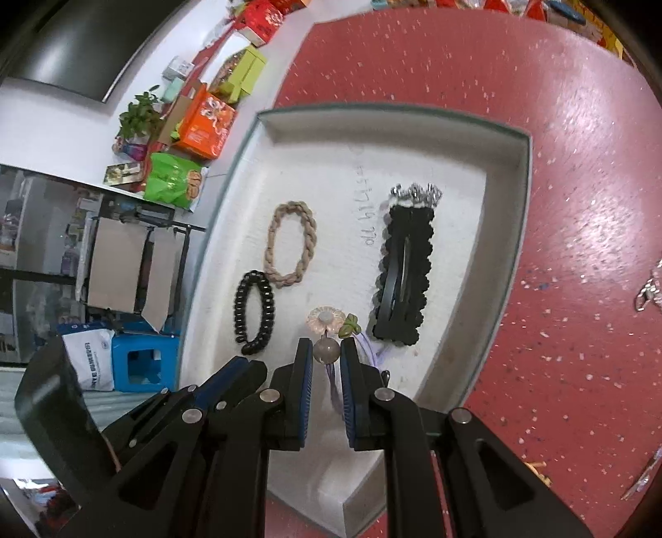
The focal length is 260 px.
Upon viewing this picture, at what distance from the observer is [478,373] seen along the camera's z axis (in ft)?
0.332

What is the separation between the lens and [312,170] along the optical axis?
0.178 meters

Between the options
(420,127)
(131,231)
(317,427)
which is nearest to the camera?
(420,127)

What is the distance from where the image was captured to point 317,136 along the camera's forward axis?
178 millimetres

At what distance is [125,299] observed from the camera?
90.4 cm

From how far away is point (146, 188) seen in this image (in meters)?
0.956

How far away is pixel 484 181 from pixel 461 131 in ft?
0.110

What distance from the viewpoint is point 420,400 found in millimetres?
129

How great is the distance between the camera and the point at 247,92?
44.47 inches

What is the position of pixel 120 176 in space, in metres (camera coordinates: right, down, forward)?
(-1.107, -0.577, 0.955)

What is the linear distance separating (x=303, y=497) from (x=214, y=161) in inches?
57.71

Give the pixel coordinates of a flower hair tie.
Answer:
(327, 321)

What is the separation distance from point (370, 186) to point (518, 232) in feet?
0.313

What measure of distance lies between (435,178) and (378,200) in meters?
0.039

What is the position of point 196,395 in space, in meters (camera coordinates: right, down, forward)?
(-0.073, 0.065, 0.122)

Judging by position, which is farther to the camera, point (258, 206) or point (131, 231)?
point (131, 231)

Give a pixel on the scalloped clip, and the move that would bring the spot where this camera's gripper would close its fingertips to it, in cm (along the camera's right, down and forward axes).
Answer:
(404,269), offset (4.2, -4.3, 0.5)

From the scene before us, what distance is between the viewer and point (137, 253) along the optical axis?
92.8cm

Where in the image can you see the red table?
[579,248]

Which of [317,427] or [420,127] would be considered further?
[317,427]
